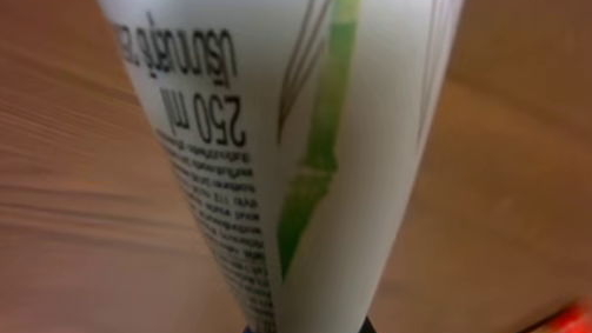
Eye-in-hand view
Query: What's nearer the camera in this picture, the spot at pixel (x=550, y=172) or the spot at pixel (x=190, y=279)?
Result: The spot at pixel (x=190, y=279)
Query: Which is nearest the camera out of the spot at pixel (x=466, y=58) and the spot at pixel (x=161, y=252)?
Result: The spot at pixel (x=161, y=252)
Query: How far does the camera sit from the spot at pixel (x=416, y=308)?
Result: ~368 millimetres
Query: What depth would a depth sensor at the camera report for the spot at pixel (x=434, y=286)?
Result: ~379 millimetres
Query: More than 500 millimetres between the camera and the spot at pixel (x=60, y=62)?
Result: Nope
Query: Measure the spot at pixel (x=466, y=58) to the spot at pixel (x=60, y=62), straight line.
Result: ~419 millimetres
